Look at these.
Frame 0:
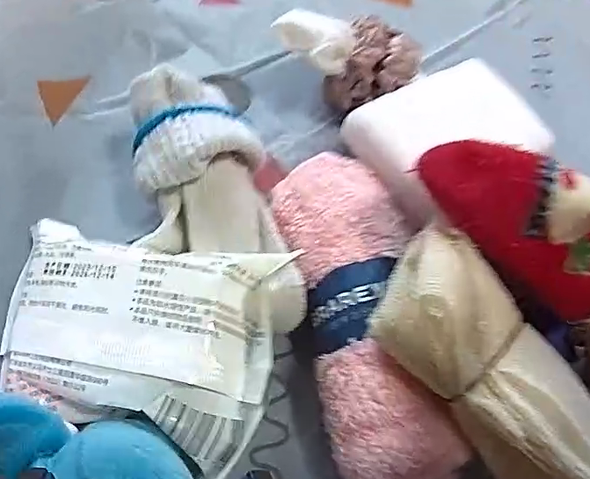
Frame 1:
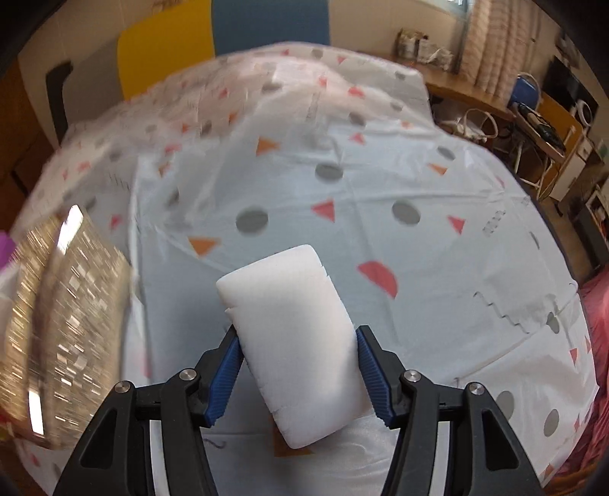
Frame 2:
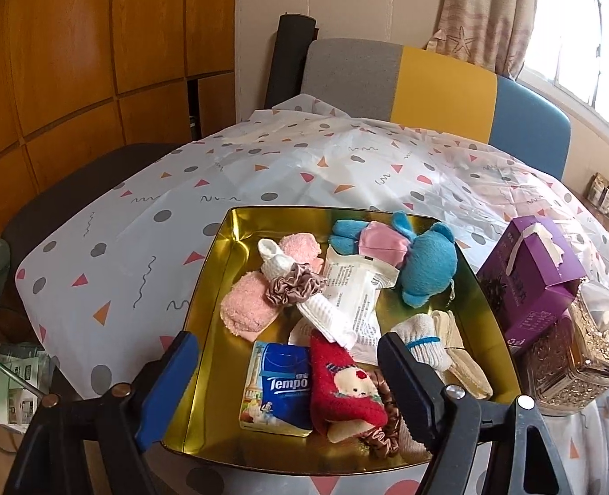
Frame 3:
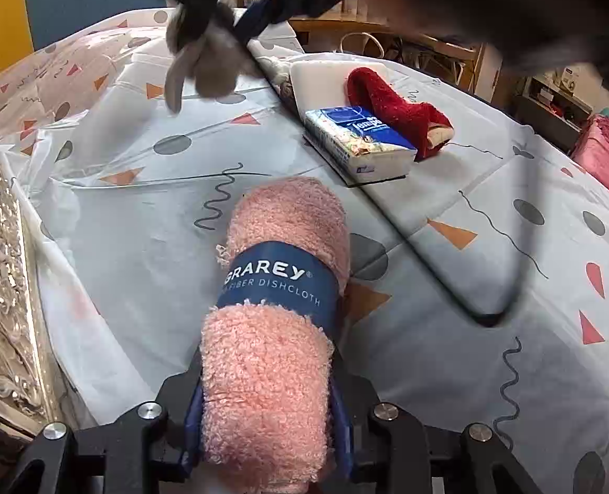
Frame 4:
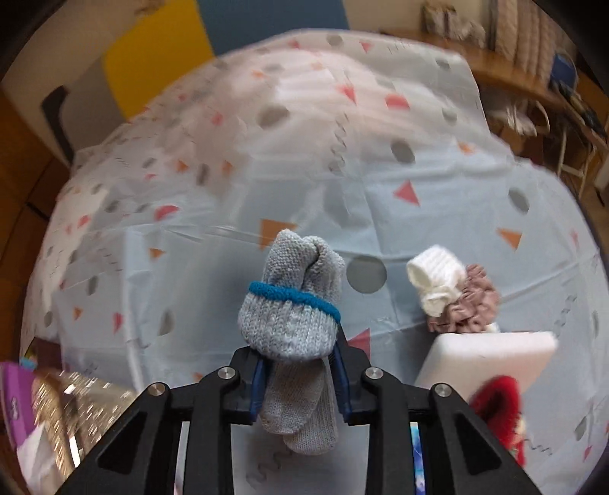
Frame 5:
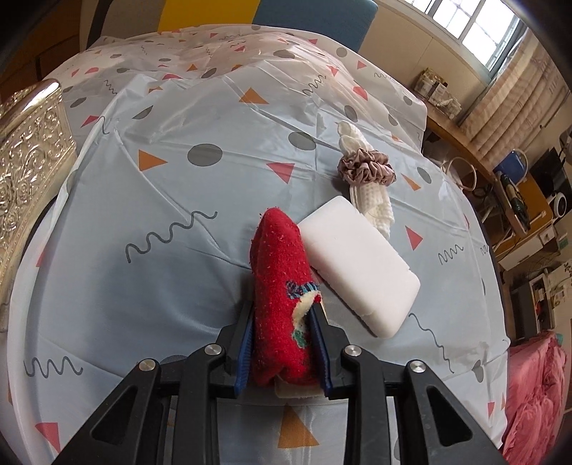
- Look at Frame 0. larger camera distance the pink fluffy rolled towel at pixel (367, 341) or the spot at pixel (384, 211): the spot at pixel (384, 211)
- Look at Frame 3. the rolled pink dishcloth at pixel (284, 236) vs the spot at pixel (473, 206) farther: the spot at pixel (473, 206)
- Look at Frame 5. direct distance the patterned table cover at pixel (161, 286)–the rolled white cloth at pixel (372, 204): 16.9 cm
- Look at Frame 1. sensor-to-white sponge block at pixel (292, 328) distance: 10.4 cm
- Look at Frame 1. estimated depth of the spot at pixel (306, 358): 9.9 cm
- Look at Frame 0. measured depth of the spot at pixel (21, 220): 21.5 cm
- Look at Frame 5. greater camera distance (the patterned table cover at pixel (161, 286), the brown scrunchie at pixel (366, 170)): the brown scrunchie
